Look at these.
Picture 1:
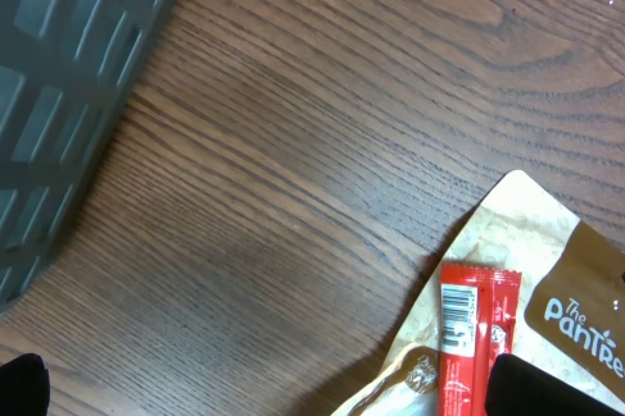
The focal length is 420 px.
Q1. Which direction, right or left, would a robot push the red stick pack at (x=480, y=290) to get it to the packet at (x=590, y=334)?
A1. right

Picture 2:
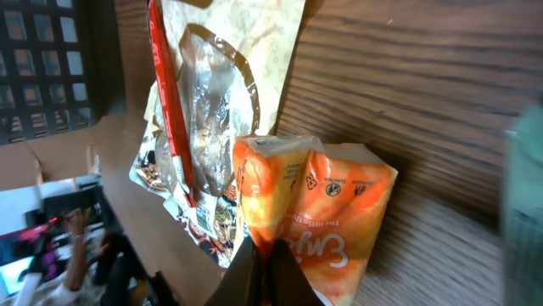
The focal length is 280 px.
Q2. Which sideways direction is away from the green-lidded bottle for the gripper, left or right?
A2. left

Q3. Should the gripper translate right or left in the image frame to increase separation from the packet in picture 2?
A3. left

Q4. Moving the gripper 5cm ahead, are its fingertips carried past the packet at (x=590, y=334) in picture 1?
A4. No

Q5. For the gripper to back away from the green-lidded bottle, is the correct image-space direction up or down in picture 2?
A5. down

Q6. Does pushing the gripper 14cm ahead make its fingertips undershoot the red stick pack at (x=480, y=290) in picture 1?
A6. No

